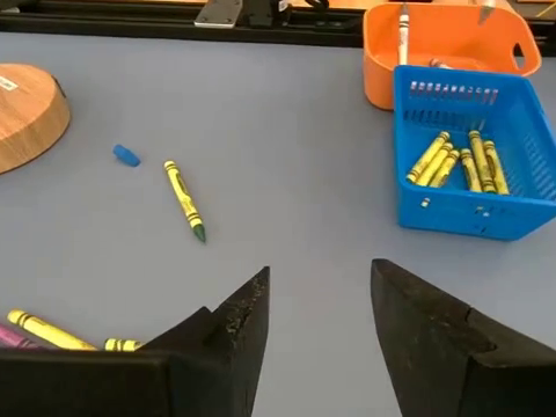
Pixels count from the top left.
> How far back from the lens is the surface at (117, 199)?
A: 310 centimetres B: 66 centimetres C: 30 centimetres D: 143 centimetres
C
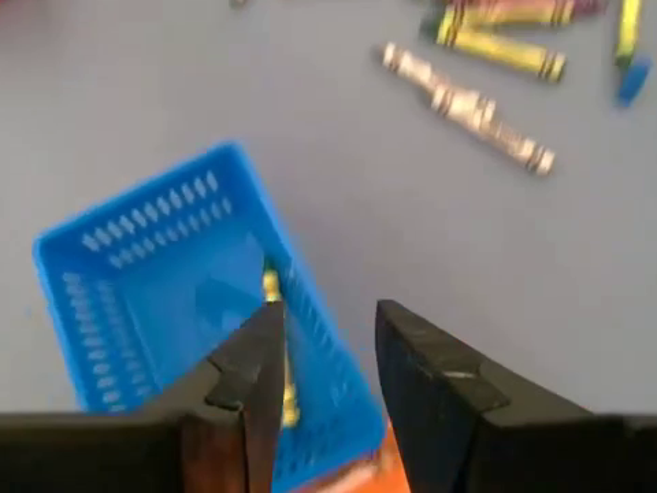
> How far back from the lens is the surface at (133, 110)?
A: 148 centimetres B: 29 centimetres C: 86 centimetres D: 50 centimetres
B
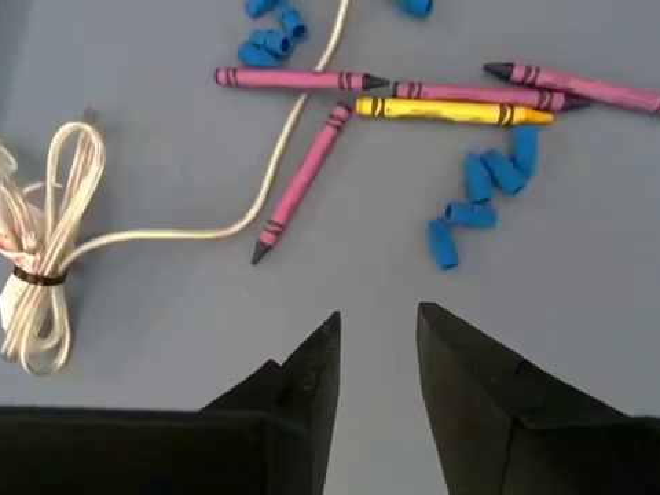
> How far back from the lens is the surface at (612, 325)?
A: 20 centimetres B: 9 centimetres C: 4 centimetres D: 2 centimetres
A
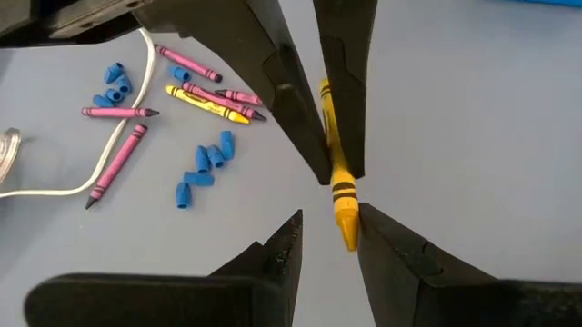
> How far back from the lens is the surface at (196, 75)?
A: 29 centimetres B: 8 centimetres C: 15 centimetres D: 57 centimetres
A
